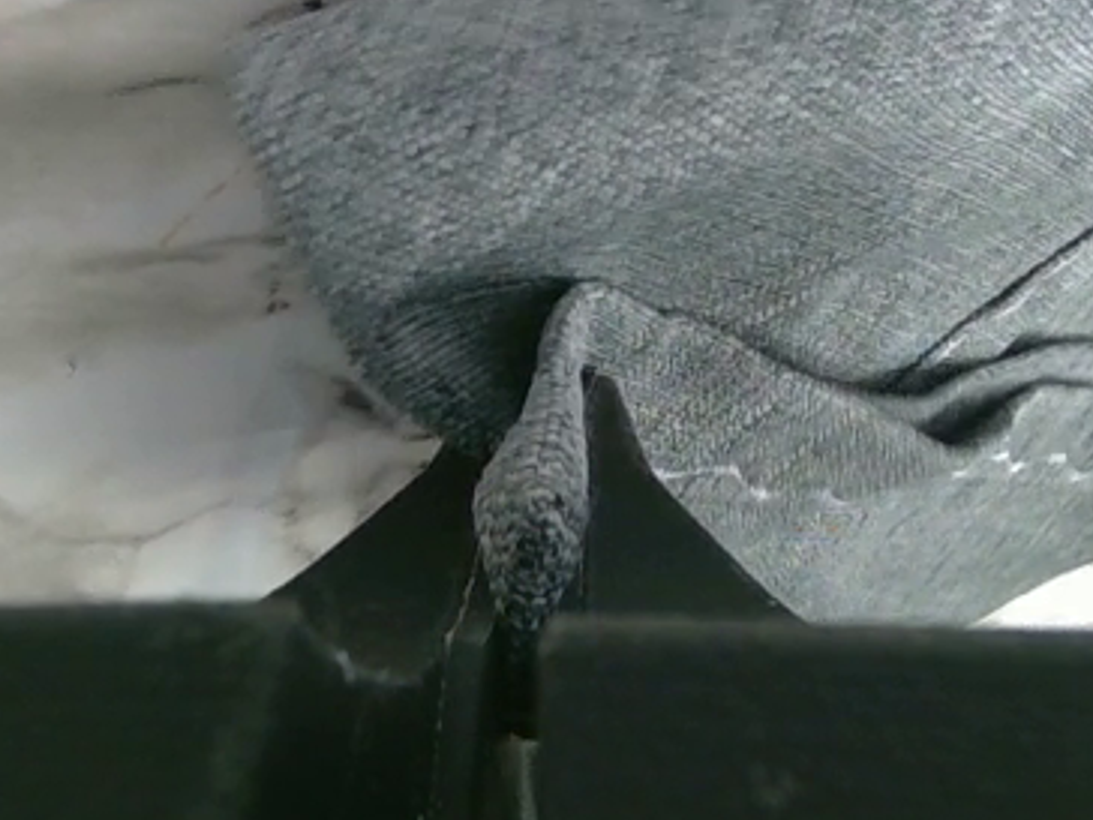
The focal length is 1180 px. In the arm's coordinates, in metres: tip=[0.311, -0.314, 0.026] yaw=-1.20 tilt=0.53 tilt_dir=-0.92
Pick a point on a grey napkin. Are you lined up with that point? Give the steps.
Grey napkin: at (1013, 160)
Where the gripper would land: (527, 359)
Error right in the image ≈ 0.066 m
Error up in the image ≈ 0.017 m
Image right, in the arm's axes = (cos(yaw), sin(yaw)) = (cos(-1.20), sin(-1.20)) = (0.362, -0.932)
Image up, in the arm's axes = (-sin(yaw), cos(yaw)) = (0.932, 0.362)
Move = error right × image right + error up × image up = 0.066 × (0.362, -0.932) + 0.017 × (0.932, 0.362) = (0.040, -0.055) m
Target = tip + move = (0.311, -0.314) + (0.040, -0.055) = (0.351, -0.369) m
Length of the move = √(0.040² + (-0.055)²) = 0.068 m
Lined up (within 0.02 m)? 0.068 ≥ 0.02, so no
